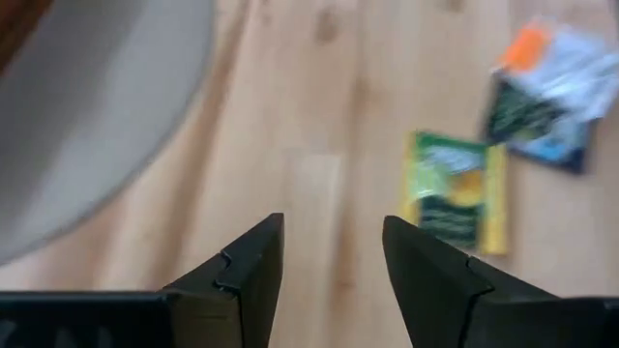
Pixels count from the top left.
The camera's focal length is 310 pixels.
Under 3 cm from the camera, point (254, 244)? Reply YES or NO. NO
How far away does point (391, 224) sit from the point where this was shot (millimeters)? About 100 mm.
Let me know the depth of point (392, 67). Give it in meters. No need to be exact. 0.24 m, roughly.
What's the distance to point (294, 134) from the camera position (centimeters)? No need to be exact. Around 22 cm.
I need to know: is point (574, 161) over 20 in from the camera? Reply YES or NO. NO
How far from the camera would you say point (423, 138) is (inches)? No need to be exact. It's about 9 in away.
